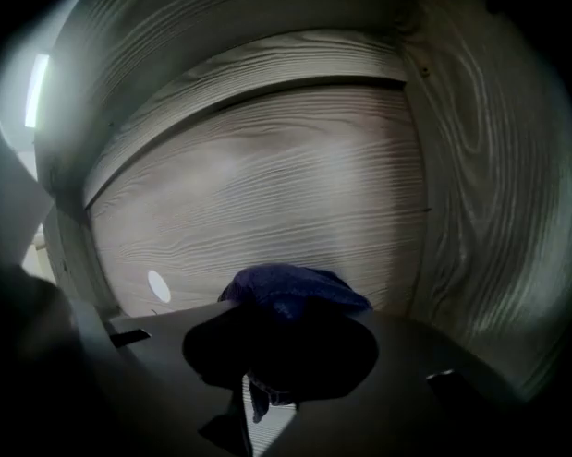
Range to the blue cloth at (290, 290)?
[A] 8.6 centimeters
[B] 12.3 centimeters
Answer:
[A]
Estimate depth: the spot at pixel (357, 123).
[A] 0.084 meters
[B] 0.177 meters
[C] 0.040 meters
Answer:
[A]
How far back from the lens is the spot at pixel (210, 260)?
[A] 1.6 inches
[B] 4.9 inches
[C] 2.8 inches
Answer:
[B]
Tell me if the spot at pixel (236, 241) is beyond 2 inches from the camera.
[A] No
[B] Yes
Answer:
[B]
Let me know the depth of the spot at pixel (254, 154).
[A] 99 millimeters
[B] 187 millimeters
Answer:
[A]
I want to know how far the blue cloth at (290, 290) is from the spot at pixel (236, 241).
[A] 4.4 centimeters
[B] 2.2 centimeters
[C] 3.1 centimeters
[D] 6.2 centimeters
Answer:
[D]
